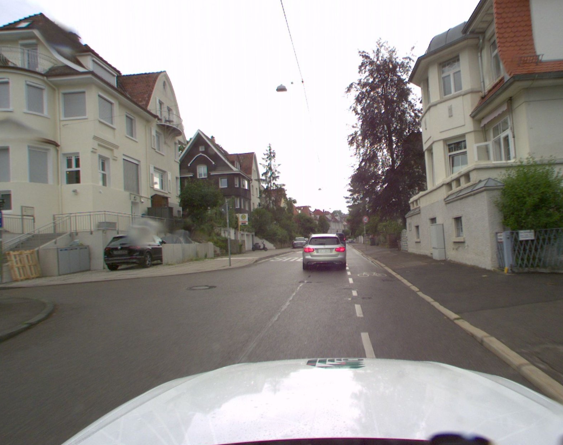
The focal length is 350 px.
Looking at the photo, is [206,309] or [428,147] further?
[428,147]

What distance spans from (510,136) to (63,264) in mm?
19271

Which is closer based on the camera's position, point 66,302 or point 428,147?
point 66,302

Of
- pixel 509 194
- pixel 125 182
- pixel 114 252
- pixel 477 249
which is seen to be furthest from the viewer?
pixel 125 182

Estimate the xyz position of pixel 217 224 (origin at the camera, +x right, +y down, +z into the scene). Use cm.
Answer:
(-524, 19, 3084)

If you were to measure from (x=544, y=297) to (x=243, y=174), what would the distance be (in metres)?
49.7

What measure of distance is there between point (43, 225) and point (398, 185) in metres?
20.3

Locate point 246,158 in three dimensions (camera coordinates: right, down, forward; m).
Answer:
(-5.49, -10.74, 60.97)

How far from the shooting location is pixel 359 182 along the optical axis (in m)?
23.9

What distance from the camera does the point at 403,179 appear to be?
71.1 ft

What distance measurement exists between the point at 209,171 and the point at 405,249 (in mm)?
36612

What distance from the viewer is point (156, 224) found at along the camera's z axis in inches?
962

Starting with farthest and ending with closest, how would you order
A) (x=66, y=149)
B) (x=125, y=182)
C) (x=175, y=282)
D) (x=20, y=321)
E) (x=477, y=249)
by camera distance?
(x=125, y=182), (x=66, y=149), (x=175, y=282), (x=477, y=249), (x=20, y=321)

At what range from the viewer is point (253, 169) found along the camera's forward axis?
204 ft

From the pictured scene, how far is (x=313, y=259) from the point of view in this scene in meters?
13.0

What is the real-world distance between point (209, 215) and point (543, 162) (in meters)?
29.9

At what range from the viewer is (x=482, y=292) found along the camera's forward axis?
21.6ft

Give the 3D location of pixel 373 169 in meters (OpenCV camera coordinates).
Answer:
(6.45, -3.64, 23.43)

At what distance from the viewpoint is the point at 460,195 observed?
10722mm

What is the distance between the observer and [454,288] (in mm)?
7423

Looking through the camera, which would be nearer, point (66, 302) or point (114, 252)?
point (66, 302)

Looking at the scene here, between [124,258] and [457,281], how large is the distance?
47.2ft

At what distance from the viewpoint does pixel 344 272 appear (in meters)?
12.4
